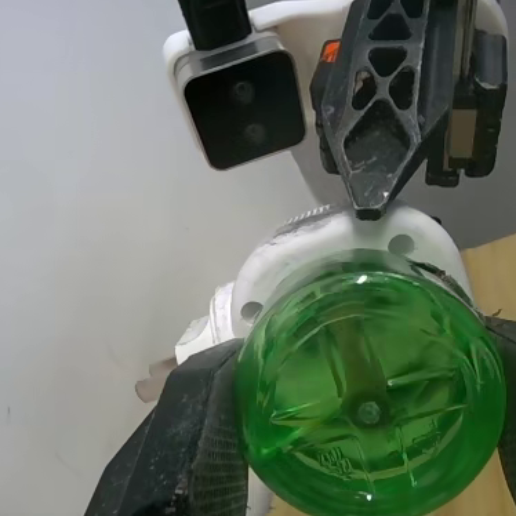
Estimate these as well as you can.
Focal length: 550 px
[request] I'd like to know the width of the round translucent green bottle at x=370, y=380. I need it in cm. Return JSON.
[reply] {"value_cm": 4.5}
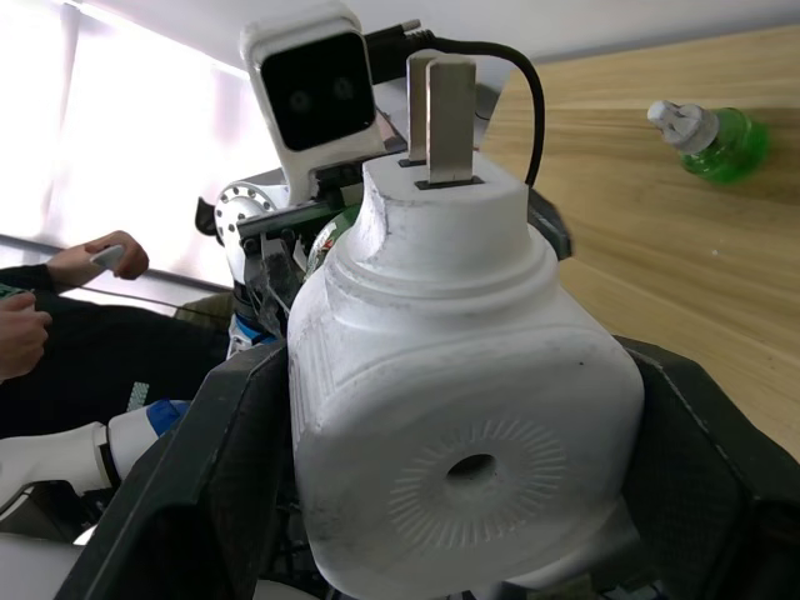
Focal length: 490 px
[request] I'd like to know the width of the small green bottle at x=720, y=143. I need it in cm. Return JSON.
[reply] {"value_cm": 4.0}
